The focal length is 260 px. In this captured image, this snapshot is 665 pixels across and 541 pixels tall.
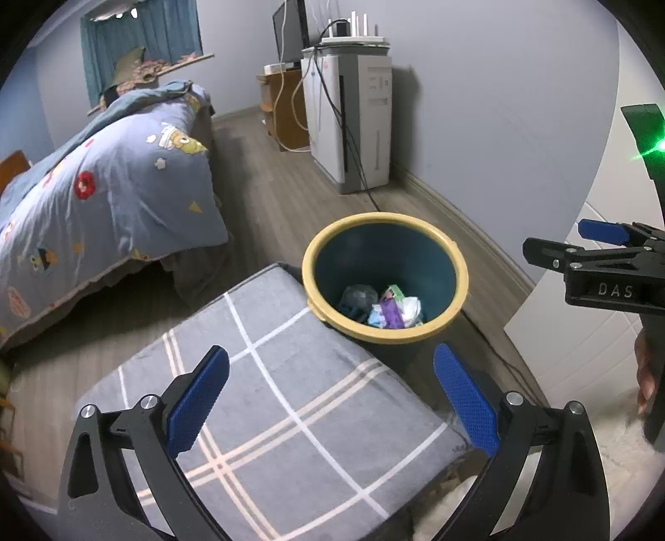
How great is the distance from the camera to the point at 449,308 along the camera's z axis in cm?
32.1

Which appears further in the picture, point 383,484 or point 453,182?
point 453,182

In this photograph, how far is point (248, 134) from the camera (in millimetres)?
1767

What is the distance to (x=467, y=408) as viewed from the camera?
0.244ft

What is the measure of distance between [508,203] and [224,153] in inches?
65.90

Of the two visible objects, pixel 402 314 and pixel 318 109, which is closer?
pixel 402 314

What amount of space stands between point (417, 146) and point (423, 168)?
0.091m

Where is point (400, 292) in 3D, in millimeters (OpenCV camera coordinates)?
(143, 37, 535)

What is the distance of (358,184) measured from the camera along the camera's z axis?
989 millimetres

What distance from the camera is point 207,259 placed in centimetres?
70.3

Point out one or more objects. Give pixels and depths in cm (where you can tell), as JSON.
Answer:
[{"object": "grey checked cushion", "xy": [269, 399], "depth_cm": 28.8}, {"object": "white tower appliance", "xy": [353, 120], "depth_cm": 78.5}, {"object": "blue patterned quilt", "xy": [104, 195]}]

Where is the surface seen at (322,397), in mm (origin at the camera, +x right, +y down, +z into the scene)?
(-12, 149, 286)

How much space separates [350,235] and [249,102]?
2.866m

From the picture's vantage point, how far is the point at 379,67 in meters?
0.653

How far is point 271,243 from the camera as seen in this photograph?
830 mm

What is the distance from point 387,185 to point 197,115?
924 mm

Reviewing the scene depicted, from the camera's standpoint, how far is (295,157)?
1.308 metres

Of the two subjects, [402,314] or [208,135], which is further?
[208,135]
